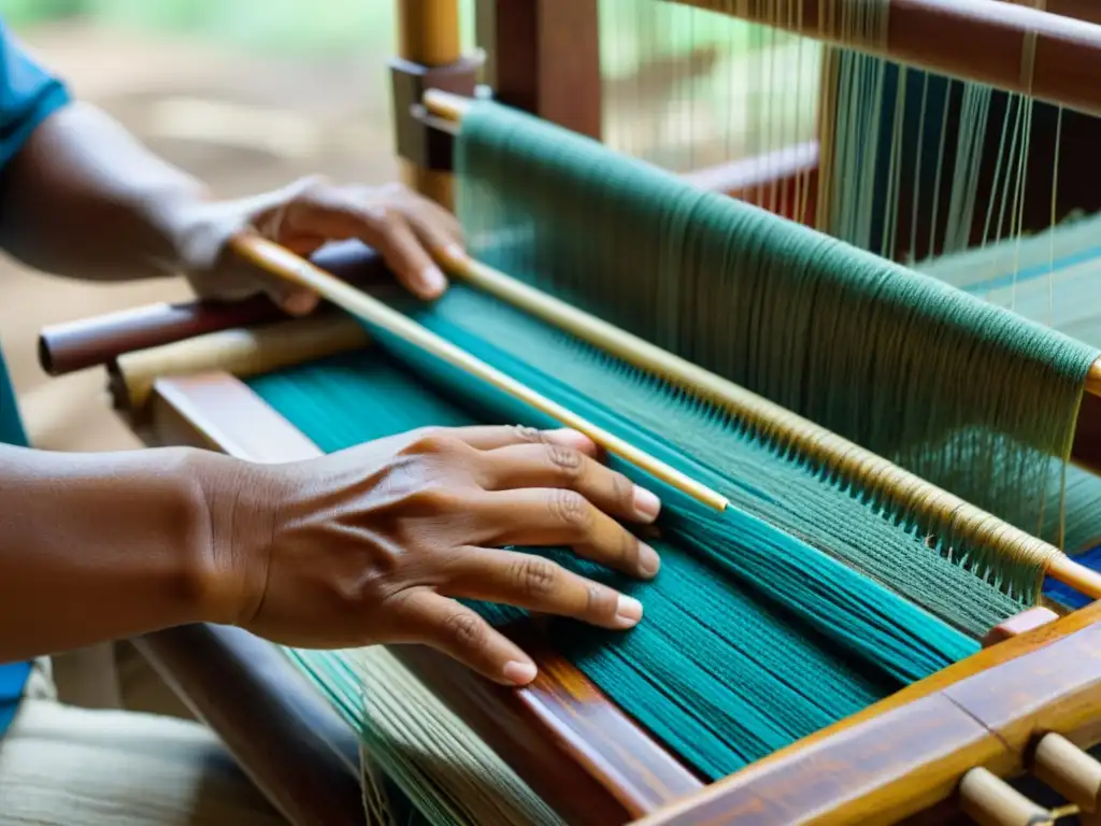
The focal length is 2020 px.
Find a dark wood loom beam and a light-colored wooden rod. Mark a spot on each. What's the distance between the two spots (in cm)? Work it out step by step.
Dark wood loom beam: at (184, 317), depth: about 101.6 cm
Light-colored wooden rod: at (457, 357), depth: about 92.8 cm
Offset in the image plane: about 14.3 cm
Depth offset = 101.6 - 92.8 = 8.8 cm
Straight-line distance = sqrt(offset in the image plane^2 + depth offset^2) = sqrt(14.3^2 + 8.8^2) = 16.8 cm
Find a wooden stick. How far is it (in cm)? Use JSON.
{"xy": [782, 422], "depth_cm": 87.3}
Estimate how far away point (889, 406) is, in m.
0.872
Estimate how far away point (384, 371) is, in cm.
100.9
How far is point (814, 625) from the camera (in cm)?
79.4
